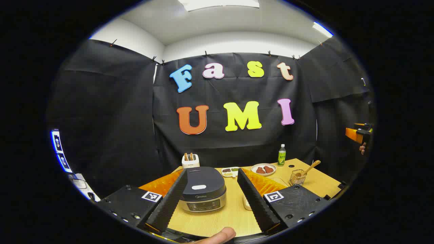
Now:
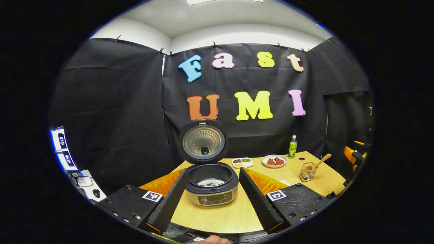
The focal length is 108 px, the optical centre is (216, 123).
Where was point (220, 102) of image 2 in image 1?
[209, 113]
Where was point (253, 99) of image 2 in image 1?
[242, 110]
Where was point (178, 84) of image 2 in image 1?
[169, 94]
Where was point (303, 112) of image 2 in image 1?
[292, 121]
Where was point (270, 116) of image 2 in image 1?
[259, 126]
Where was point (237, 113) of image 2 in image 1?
[226, 124]
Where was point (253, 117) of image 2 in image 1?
[241, 127]
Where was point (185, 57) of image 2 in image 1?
[177, 67]
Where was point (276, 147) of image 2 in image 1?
[265, 156]
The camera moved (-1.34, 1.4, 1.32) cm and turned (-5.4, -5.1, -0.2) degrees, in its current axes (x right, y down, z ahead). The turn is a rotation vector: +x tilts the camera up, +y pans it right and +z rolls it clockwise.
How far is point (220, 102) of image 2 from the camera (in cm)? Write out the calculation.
In image 1: (209, 113)
Lens distortion: small
Corrected for the turn = (209, 113) rotated by (5.4, 5.1, 0.2) degrees = (219, 103)
Parallax in x = 219 − 220 = -1 px, too small to triangulate
Depth ≈ 95.0 cm
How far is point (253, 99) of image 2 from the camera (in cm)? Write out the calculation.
In image 1: (242, 110)
Lens distortion: too large to triangulate
Depth ≈ 88.7 cm
